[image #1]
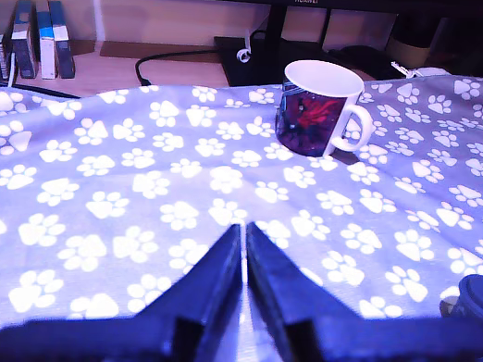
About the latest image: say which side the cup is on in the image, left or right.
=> right
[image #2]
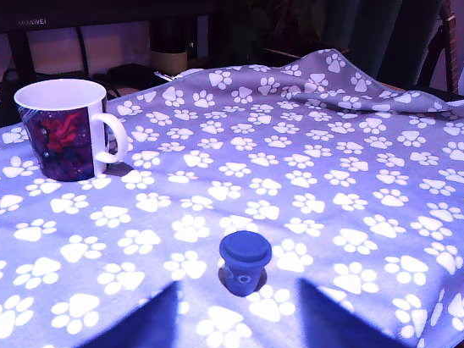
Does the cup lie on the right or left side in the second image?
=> left
